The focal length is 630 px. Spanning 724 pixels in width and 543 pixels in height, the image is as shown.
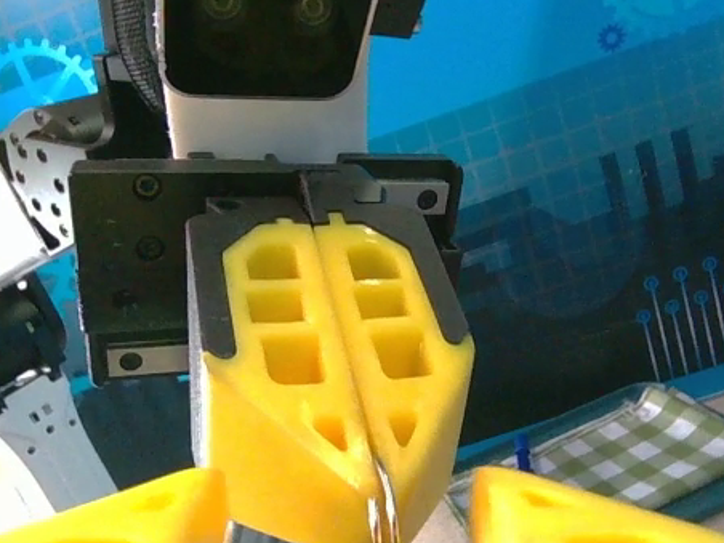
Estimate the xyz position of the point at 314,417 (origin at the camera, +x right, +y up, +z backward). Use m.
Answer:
(-0.008, -0.023, -0.099)

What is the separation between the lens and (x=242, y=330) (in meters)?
0.11

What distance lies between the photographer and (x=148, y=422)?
804mm

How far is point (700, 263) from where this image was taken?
0.78m

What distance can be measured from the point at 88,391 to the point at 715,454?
28.34 inches

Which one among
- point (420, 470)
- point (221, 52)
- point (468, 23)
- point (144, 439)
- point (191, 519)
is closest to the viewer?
point (191, 519)

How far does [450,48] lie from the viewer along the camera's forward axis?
70.2cm

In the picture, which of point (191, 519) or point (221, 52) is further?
point (221, 52)

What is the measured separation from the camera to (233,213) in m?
0.13

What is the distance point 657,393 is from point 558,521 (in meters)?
0.76

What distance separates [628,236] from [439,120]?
10.64 inches

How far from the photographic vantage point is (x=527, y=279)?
775 millimetres

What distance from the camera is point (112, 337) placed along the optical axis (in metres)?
0.16

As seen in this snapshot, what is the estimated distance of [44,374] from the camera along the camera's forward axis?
0.46 metres

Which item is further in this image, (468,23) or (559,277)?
(559,277)

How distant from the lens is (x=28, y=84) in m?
0.69

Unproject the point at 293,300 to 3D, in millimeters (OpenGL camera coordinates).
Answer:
(-13, -5, -117)

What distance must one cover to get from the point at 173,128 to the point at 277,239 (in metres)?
0.04

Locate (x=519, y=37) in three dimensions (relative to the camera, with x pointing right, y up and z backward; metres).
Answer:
(0.176, 0.261, -0.702)

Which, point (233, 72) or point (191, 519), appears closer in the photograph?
point (191, 519)

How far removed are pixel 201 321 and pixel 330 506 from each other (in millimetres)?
38

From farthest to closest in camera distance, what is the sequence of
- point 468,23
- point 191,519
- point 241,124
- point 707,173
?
point 707,173 > point 468,23 > point 241,124 > point 191,519

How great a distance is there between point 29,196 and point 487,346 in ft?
2.03
